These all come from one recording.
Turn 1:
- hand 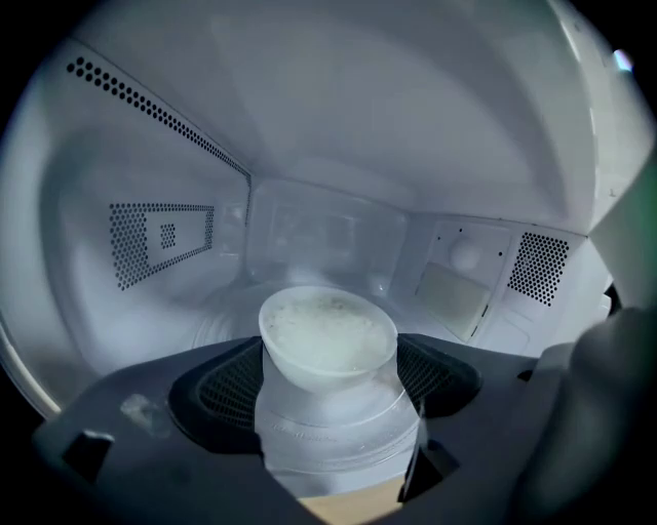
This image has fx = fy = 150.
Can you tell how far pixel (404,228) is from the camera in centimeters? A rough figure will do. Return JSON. {"result_cm": 29}
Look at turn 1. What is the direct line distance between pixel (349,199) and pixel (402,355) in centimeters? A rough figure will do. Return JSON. {"result_cm": 24}
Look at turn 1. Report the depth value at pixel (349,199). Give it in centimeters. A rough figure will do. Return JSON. {"result_cm": 26}
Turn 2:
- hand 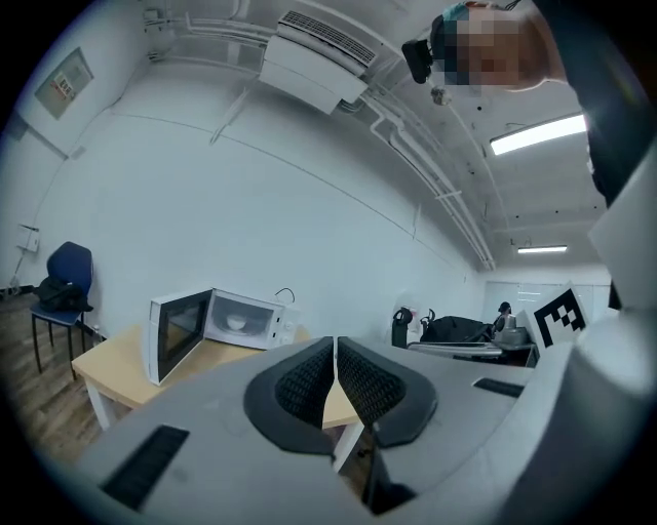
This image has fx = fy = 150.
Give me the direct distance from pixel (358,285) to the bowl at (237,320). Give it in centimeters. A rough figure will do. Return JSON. {"result_cm": 114}
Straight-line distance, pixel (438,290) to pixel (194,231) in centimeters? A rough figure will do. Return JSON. {"result_cm": 324}
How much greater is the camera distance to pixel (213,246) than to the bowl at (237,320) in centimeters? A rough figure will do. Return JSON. {"result_cm": 32}
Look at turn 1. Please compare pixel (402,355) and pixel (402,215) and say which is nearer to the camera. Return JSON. {"result": "pixel (402,355)"}
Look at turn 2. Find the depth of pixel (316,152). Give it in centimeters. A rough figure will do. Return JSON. {"result_cm": 137}
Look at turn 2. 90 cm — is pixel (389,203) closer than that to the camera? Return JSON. {"result": false}
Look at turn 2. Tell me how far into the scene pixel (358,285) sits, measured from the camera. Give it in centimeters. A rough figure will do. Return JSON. {"result_cm": 153}
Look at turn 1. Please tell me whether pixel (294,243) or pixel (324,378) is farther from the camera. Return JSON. {"result": "pixel (294,243)"}
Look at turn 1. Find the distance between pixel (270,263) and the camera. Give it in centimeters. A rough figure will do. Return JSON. {"result_cm": 26}
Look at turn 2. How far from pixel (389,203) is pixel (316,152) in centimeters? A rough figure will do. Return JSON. {"result_cm": 105}
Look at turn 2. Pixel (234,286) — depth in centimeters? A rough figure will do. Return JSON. {"result_cm": 102}
